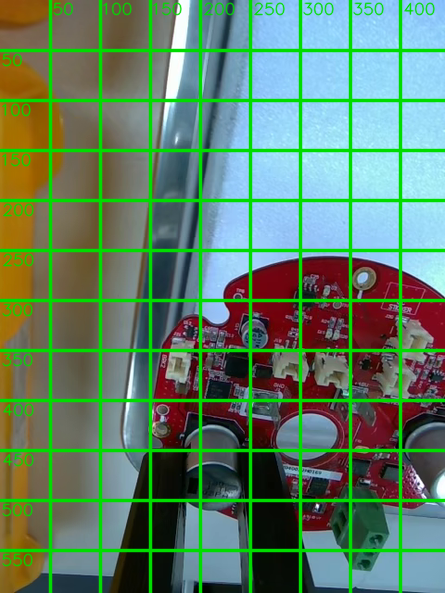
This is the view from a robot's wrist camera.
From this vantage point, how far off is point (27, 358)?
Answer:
0.174 metres from the camera.
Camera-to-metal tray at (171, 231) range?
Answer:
It's about 0.135 metres away.
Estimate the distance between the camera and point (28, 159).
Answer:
It's about 0.138 metres away.
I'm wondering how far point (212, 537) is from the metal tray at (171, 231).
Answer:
Somewhere around 0.198 metres.
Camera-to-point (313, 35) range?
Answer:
The depth is 0.133 metres.
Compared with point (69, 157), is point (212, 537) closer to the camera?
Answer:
no
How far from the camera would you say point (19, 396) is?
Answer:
I'd say 0.170 metres.
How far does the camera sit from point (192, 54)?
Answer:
Estimated at 0.114 metres.
